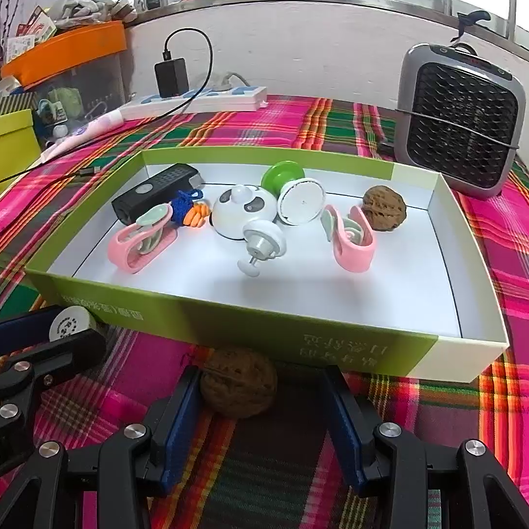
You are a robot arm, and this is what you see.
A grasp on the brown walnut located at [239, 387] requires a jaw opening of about 30 millimeters.
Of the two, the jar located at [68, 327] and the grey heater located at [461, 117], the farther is the grey heater.
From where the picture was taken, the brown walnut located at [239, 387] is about 108 millimeters away.
